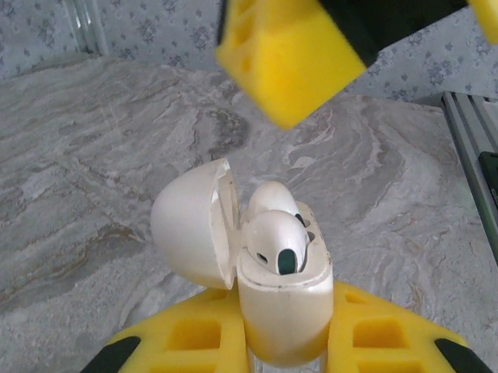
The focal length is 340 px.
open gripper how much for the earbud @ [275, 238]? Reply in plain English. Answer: The span of the earbud @ [275, 238] from edge to edge is 1.4 cm.
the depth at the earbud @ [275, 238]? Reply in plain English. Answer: The depth of the earbud @ [275, 238] is 6.7 cm.
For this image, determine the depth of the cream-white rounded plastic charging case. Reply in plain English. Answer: The cream-white rounded plastic charging case is at a depth of 6.3 cm.
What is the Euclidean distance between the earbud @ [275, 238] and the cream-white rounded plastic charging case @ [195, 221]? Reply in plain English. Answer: A straight line from the earbud @ [275, 238] to the cream-white rounded plastic charging case @ [195, 221] would be 1.6 cm long.
